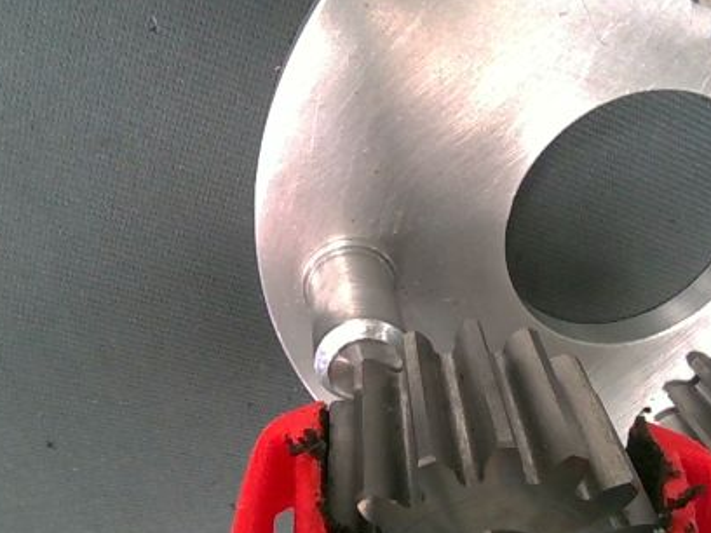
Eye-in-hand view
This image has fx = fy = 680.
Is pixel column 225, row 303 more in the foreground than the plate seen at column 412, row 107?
No.
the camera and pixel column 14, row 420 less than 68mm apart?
No.
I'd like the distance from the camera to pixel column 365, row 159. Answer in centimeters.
11.1
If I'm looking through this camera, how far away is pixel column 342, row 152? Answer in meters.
0.110
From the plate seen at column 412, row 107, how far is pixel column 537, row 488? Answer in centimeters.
6.1
